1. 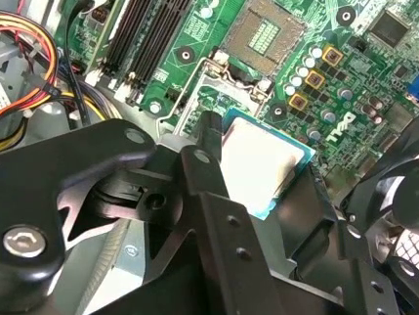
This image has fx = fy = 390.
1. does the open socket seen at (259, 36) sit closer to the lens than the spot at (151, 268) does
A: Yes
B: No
B
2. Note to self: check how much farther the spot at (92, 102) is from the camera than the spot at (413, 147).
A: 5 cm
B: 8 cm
A
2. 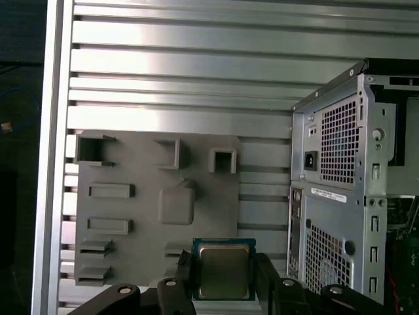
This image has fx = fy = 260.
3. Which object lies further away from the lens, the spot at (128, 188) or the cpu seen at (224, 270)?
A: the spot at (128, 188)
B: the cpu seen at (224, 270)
A
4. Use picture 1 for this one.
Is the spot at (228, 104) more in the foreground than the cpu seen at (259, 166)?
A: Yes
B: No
B
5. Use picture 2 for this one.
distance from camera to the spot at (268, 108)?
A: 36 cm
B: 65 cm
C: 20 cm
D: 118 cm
A
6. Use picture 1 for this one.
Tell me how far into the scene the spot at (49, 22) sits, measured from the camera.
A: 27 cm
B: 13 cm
A
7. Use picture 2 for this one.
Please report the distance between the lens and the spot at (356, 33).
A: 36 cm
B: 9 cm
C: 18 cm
A
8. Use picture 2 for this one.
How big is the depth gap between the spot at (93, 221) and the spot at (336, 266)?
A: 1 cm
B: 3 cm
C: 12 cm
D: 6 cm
C
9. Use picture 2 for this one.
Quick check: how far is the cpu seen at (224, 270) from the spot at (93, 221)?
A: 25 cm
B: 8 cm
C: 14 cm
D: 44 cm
A
